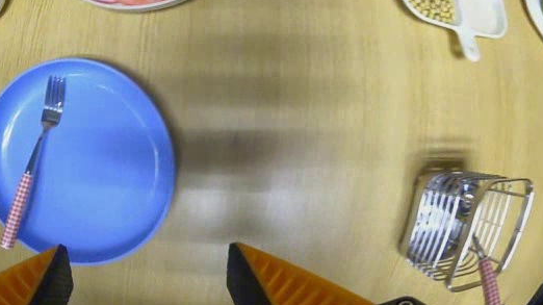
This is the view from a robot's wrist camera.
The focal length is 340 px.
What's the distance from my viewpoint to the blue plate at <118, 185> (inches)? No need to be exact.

11 inches

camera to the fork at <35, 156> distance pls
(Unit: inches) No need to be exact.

11 inches

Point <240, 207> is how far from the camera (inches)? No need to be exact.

12 inches

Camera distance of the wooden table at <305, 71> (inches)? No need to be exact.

12 inches

